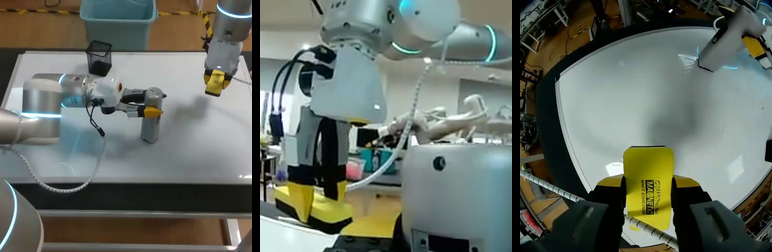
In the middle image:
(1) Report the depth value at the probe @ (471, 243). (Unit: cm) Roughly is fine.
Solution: 7 cm
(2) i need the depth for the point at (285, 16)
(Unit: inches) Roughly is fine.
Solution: 140 in
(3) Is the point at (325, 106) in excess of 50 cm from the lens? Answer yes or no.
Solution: no
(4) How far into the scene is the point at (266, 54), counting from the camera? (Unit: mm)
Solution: 4973 mm
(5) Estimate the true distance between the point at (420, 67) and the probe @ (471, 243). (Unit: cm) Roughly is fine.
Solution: 499 cm
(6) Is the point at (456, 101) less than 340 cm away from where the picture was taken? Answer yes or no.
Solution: no
